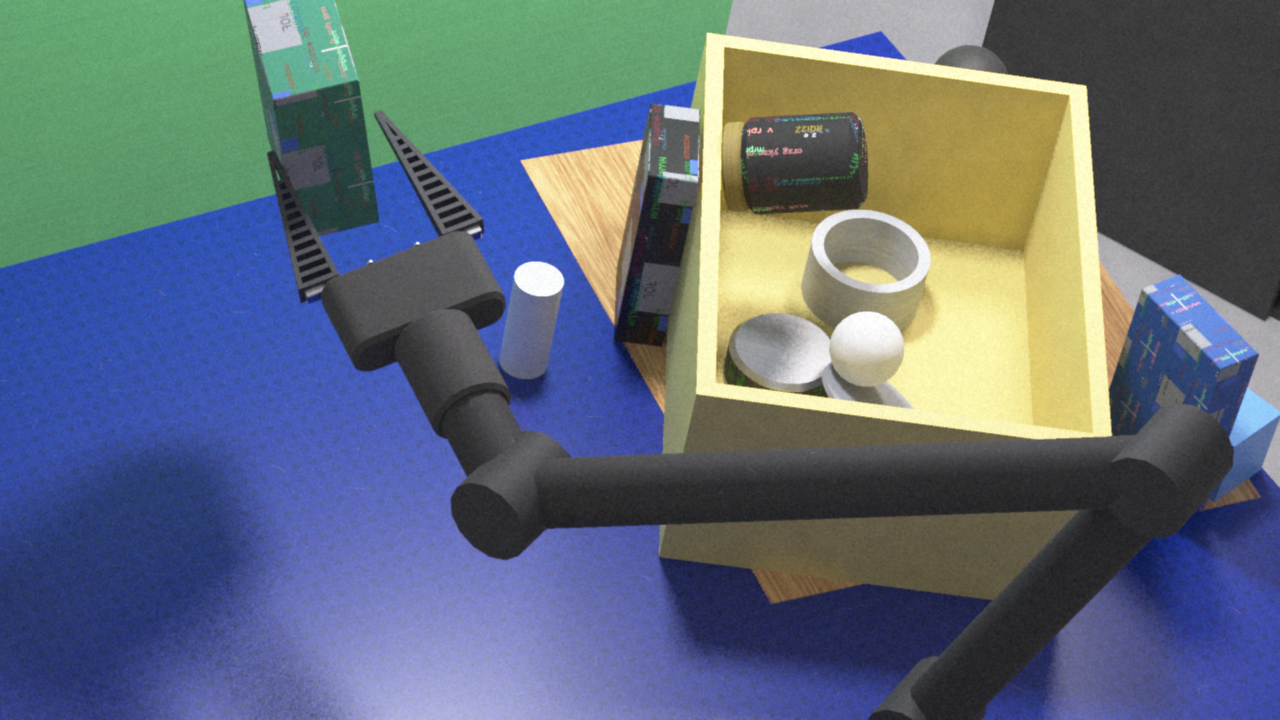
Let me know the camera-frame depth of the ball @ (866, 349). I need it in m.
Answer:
3.12 m
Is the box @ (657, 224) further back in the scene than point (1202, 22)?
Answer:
no
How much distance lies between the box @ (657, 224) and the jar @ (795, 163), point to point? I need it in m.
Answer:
0.11 m
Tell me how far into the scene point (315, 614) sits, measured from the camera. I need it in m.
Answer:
2.96 m
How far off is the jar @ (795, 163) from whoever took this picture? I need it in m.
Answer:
3.10 m
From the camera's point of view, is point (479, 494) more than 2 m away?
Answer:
yes
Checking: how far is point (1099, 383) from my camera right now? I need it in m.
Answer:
3.00 m
